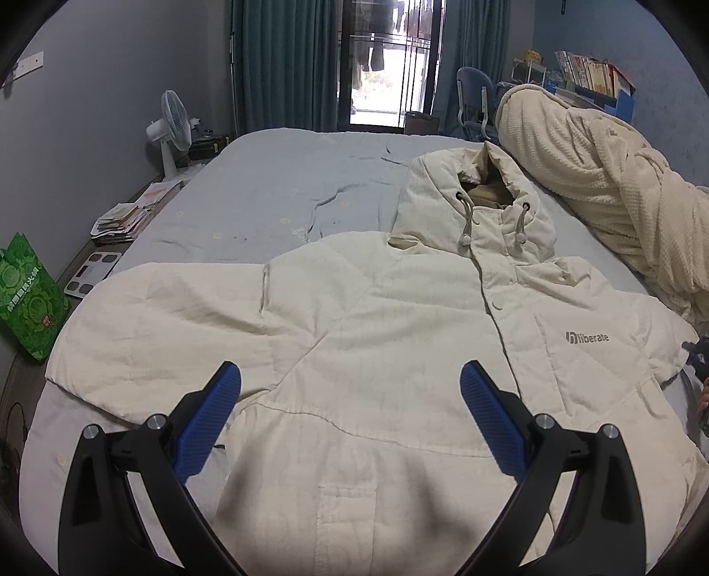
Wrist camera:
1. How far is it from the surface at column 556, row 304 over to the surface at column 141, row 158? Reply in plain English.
A string stretched from the surface at column 556, row 304 to the surface at column 141, row 158 would measure 198.2 centimeters.
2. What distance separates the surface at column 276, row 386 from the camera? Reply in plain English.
The distance between the lens and the surface at column 276, row 386 is 19.2 centimeters.
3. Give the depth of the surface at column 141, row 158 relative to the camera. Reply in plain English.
The distance from the camera to the surface at column 141, row 158 is 115.2 centimeters.
